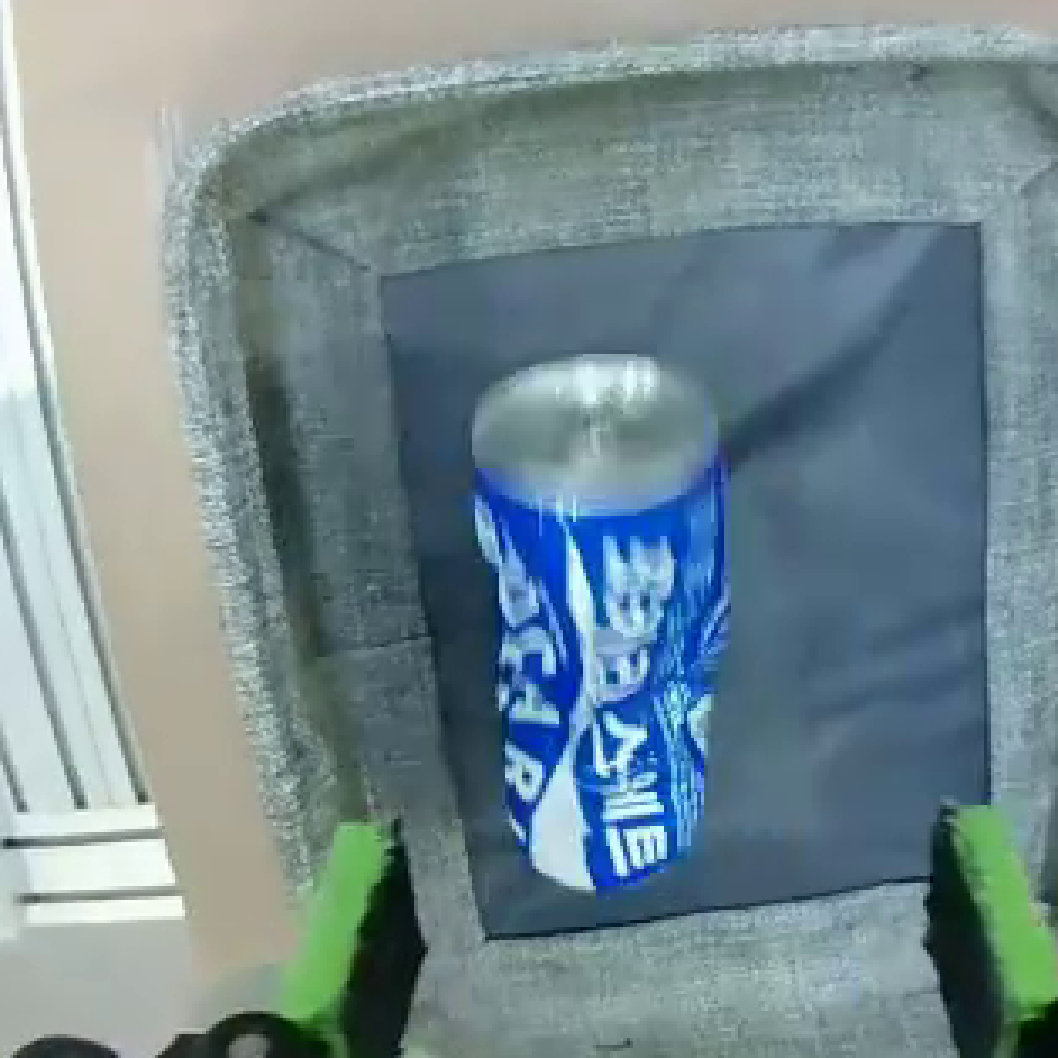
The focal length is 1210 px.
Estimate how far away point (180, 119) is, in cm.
29.0
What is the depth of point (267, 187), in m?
0.251
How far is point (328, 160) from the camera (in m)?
0.255
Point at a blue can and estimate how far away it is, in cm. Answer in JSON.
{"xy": [594, 446], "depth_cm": 28.7}
